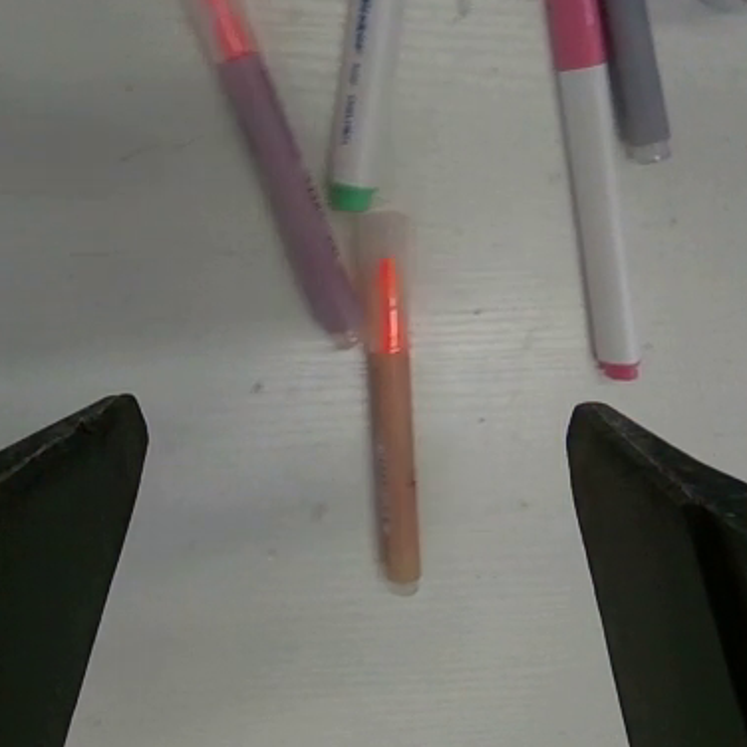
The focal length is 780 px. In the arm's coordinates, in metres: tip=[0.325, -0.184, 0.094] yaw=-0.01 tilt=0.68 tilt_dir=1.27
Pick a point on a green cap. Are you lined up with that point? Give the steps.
Green cap: at (344, 197)
Spot straight below the gripper: (305, 326)
Offset right in the image ≈ 0.010 m
Offset up in the image ≈ 0.036 m
Image right, in the arm's axes = (cos(yaw), sin(yaw)) = (cos(-0.01), sin(-0.01)) = (1.000, -0.010)
Image up, in the arm's axes = (-sin(yaw), cos(yaw)) = (0.010, 1.000)
Move = offset right · image right + offset up · image up = 0.010 · (1.000, -0.010) + 0.036 · (0.010, 1.000) = (0.010, 0.036) m
Goal = tip + move = (0.325, -0.184) + (0.010, 0.036) = (0.335, -0.148) m
Length of the move = √(0.010² + 0.036²) = 0.037 m
Lined up (within 0.02 m)? 0.037 ≥ 0.02, so no
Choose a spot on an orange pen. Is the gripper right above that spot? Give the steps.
Orange pen: at (380, 231)
Spot straight below the gripper: (305, 326)
Offset right in the image ≈ 0.021 m
Offset up in the image ≈ 0.026 m
Image right, in the arm's axes = (cos(yaw), sin(yaw)) = (cos(-0.01), sin(-0.01)) = (1.000, -0.010)
Image up, in the arm's axes = (-sin(yaw), cos(yaw)) = (0.010, 1.000)
Move = offset right · image right + offset up · image up = 0.021 · (1.000, -0.010) + 0.026 · (0.010, 1.000) = (0.021, 0.026) m
Goal = tip + move = (0.325, -0.184) + (0.021, 0.026) = (0.346, -0.158) m
Length of the move = √(0.021² + 0.026²) = 0.033 m
Lined up (within 0.02 m)? 0.033 ≥ 0.02, so no
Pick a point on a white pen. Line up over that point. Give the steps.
White pen: at (370, 48)
Spot straight below the gripper: (305, 326)
Offset right in the image ≈ 0.017 m
Offset up in the image ≈ 0.073 m
Image right, in the arm's axes = (cos(yaw), sin(yaw)) = (cos(-0.01), sin(-0.01)) = (1.000, -0.010)
Image up, in the arm's axes = (-sin(yaw), cos(yaw)) = (0.010, 1.000)
Move = offset right · image right + offset up · image up = 0.017 · (1.000, -0.010) + 0.073 · (0.010, 1.000) = (0.018, 0.073) m
Goal = tip + move = (0.325, -0.184) + (0.018, 0.073) = (0.343, -0.111) m
Length of the move = √(0.018² + 0.073²) = 0.075 m
Lined up already (within 0.02 m)? 0.075 ≥ 0.02, so no
